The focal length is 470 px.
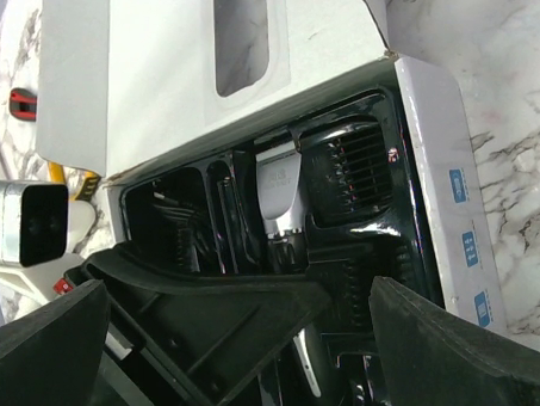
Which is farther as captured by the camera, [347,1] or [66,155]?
[66,155]

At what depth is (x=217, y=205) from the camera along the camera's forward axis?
0.309 meters

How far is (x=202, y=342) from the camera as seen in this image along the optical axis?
23.0 cm

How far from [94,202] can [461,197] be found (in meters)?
0.416

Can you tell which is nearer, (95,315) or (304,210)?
(95,315)

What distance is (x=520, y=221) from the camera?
9.22 inches

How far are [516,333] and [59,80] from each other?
0.364 m

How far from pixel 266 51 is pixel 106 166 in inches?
6.16

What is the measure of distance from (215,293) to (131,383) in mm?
57

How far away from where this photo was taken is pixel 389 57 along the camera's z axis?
0.211 meters

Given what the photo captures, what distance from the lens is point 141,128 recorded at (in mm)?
348

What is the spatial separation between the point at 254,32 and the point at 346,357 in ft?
0.759

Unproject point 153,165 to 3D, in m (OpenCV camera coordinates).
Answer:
(-0.085, -0.027, 0.341)

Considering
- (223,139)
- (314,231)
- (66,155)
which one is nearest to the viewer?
(314,231)

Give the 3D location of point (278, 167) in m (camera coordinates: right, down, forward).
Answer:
(0.005, -0.021, 0.286)

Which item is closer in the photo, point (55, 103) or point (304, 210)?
point (304, 210)

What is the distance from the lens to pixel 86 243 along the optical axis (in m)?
0.546

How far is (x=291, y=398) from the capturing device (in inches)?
11.05

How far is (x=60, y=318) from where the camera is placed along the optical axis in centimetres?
10.8

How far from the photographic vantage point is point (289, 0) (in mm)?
254

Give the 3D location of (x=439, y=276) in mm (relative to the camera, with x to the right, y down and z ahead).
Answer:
(74, 32, 206)

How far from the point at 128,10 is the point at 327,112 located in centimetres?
23.1

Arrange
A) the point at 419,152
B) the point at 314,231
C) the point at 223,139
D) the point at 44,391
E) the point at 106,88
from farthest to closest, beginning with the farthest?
the point at 106,88
the point at 223,139
the point at 314,231
the point at 419,152
the point at 44,391
